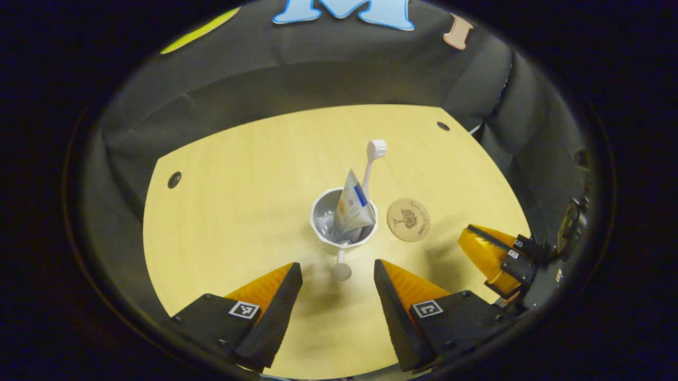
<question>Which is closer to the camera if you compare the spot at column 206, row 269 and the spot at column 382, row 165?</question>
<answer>the spot at column 206, row 269</answer>
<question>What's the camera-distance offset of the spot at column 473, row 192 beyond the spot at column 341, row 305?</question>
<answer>approximately 14.4 cm</answer>
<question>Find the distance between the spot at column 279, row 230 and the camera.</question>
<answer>approximately 27.6 cm</answer>
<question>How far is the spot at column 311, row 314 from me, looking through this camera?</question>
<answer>approximately 20.4 cm</answer>
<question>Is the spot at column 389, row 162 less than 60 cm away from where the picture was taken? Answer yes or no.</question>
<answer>yes</answer>
